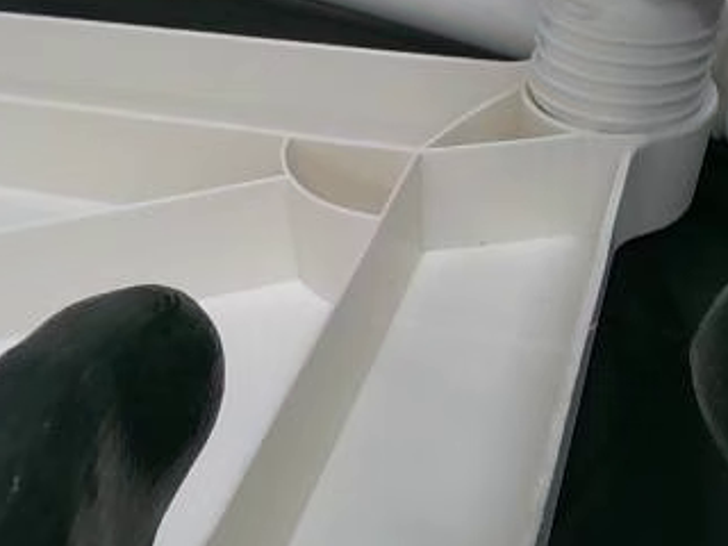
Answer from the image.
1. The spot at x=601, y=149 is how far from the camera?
0.239 m.
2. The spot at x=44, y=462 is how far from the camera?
0.067 m.
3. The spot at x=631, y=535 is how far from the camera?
0.185 m.
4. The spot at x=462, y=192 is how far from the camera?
0.244 m.
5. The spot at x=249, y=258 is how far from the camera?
0.253 m.
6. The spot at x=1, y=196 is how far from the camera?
0.304 m.
